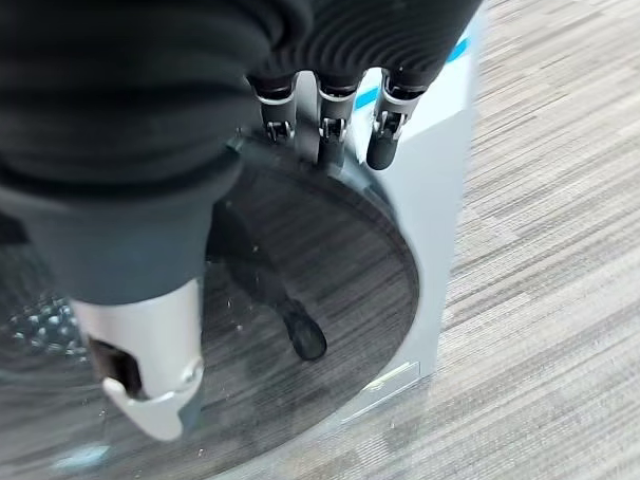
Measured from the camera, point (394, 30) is 7.5 centimetres away.
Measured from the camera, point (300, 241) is 18.4 centimetres away.
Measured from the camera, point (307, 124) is 17.6 centimetres away.
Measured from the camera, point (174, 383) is 8.4 centimetres away.
